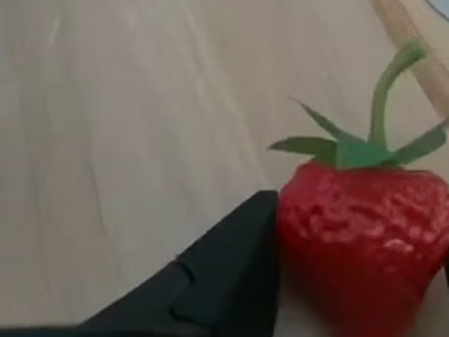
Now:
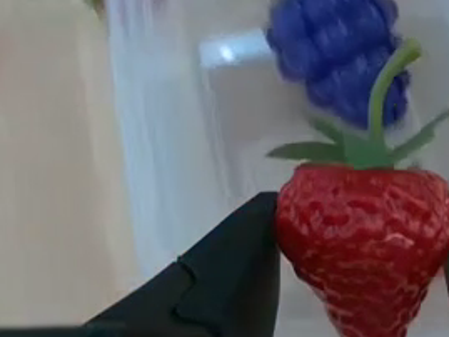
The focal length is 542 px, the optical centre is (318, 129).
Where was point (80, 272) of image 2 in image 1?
out of view
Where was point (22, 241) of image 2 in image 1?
out of view
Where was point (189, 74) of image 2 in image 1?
out of view
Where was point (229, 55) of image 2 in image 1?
out of view
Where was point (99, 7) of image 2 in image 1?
out of view
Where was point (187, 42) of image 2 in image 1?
out of view
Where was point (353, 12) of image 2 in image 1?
out of view
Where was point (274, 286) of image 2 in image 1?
on the gripper
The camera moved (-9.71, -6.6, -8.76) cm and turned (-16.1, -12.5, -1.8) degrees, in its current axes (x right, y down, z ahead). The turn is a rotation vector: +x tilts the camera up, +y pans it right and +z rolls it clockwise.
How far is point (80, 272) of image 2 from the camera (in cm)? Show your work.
In image 1: out of view, so can't triangulate
Depth: about 20.8 cm
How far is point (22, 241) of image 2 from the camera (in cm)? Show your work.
In image 1: out of view, so can't triangulate
Depth: about 21.3 cm
